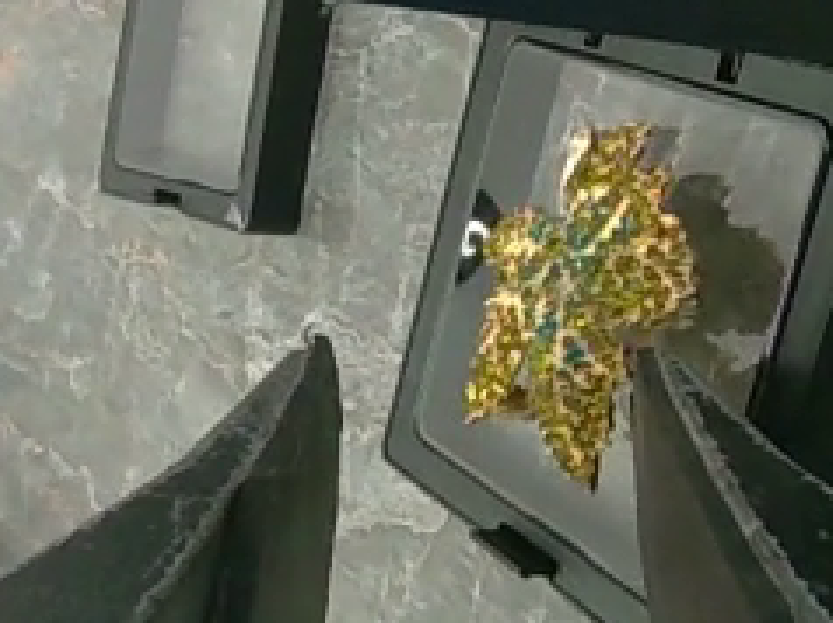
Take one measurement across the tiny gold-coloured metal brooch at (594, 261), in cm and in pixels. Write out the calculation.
True span: about 3.3 cm
Opposite edges: (513, 416), (647, 162)
Span in pixels = sqrt((647 - 513)^2 + (416 - 162)^2) = 287 px
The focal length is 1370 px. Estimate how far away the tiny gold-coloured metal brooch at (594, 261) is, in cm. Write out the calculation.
Depth = focal length * true span / span in pixels = 1370 * 3.3 / 287 = 15.8 cm
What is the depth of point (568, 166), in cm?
16.6
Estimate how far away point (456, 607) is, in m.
0.195
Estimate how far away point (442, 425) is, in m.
0.184
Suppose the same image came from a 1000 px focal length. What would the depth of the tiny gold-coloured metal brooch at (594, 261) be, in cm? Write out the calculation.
Depth = focal length * true span / span in pixels = 1000 * 3.3 / 287 = 11.5 cm
